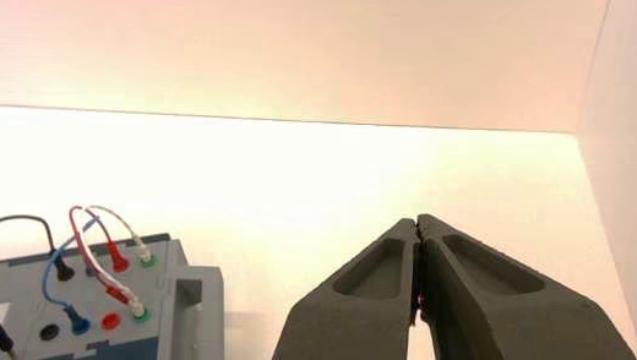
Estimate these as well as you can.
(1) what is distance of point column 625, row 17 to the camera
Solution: It's about 543 mm away.
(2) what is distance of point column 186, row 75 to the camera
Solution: It's about 736 mm away.
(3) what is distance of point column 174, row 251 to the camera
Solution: It's about 501 mm away.
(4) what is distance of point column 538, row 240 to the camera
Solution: It's about 583 mm away.
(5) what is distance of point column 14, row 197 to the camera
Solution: It's about 696 mm away.
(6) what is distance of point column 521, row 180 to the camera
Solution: It's about 650 mm away.
